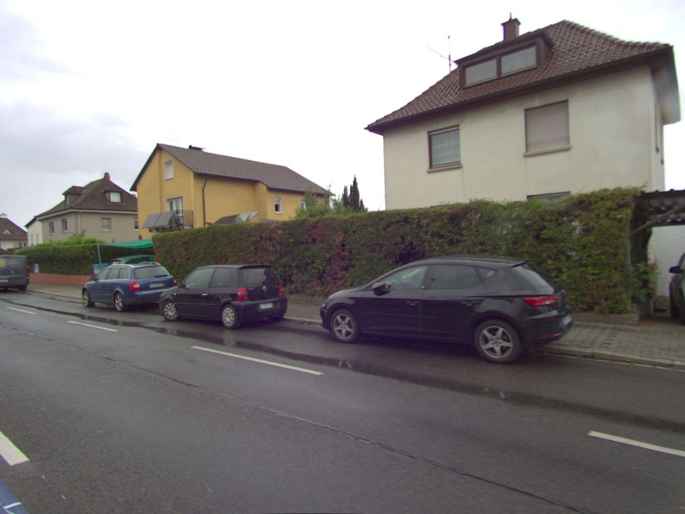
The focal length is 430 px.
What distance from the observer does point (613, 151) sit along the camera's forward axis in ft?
43.2

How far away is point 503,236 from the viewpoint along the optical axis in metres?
9.24

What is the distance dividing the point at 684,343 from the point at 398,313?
4134 millimetres

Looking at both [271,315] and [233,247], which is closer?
[271,315]

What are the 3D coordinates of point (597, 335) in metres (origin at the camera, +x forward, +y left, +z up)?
(7.42, -4.24, -1.27)

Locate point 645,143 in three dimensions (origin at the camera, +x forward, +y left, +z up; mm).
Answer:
(12717, -8594, 3131)

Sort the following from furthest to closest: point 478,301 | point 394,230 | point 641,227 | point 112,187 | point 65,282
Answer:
point 112,187 → point 65,282 → point 394,230 → point 641,227 → point 478,301

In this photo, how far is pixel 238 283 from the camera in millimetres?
9003

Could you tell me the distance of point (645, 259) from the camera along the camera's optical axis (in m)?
7.99

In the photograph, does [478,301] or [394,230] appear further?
[394,230]

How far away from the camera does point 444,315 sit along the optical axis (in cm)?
641

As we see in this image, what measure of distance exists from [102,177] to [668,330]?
162ft

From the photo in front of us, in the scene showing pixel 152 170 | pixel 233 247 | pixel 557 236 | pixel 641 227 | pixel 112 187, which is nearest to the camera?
pixel 641 227

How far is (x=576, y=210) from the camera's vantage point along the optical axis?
28.1 feet

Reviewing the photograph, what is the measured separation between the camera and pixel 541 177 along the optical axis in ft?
47.2

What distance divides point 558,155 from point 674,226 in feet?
12.1

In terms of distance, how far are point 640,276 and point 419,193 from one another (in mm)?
9735

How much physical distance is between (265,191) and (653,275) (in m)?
26.5

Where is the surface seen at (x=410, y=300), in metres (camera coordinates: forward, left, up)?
(6.69, -1.05, -0.65)

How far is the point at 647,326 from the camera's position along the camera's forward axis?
771cm

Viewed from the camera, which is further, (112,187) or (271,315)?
(112,187)

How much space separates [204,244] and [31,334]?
23.5 feet

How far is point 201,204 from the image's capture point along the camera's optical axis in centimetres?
2852
